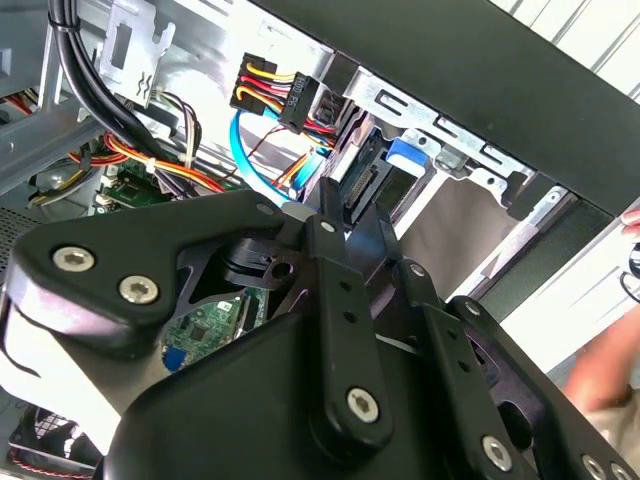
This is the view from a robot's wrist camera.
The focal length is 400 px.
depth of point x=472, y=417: 7.2 centimeters
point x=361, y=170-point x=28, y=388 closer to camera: Point x=28, y=388
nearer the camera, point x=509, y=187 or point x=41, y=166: Point x=509, y=187
